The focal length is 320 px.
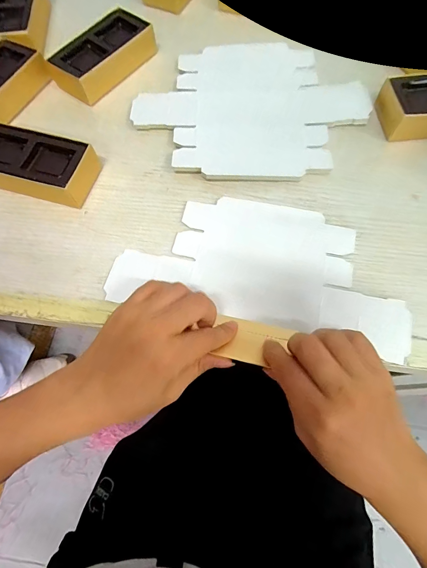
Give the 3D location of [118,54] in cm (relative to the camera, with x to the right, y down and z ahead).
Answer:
(-10.4, -24.9, 34.2)

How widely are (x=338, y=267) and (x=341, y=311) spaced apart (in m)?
0.040

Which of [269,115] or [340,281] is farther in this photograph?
[269,115]

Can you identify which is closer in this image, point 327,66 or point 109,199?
point 109,199

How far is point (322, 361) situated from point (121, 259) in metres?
0.189

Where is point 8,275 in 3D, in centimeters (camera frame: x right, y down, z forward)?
(-18.3, -0.8, 28.3)

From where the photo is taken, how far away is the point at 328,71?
354 millimetres

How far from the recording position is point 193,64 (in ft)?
1.199

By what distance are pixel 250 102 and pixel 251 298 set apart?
224 millimetres

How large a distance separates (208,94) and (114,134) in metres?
0.112

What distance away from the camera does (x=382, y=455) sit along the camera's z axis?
198 mm

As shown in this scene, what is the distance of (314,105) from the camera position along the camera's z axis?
33.9 centimetres

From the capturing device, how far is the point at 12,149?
29.5 centimetres

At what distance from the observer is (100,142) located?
336mm

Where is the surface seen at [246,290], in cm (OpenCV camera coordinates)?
(2.9, 0.5, 27.2)

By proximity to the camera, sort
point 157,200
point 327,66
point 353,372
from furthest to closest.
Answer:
1. point 327,66
2. point 157,200
3. point 353,372

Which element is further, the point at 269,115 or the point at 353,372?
the point at 269,115

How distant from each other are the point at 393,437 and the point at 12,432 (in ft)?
0.808

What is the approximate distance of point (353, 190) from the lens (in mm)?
307

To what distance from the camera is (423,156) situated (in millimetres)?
318

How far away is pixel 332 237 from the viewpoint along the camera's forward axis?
0.283 meters

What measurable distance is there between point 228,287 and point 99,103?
10.35 inches

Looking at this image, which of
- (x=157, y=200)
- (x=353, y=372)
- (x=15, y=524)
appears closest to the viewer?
(x=353, y=372)
